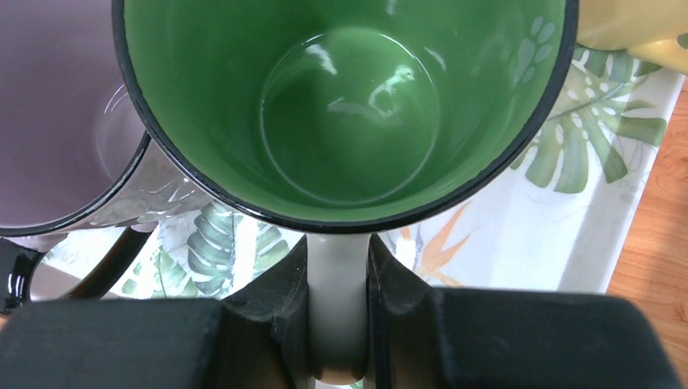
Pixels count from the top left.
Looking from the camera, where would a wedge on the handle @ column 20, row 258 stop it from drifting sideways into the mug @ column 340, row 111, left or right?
right
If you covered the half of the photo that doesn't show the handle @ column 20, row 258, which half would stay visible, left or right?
left
